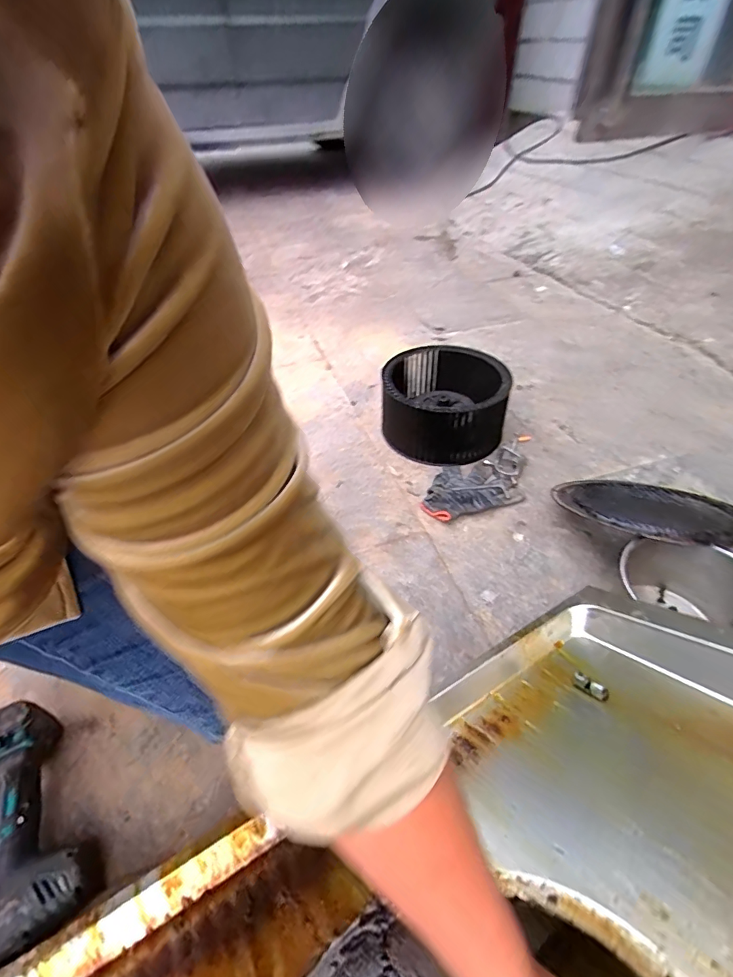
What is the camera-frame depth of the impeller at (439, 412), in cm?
90.6
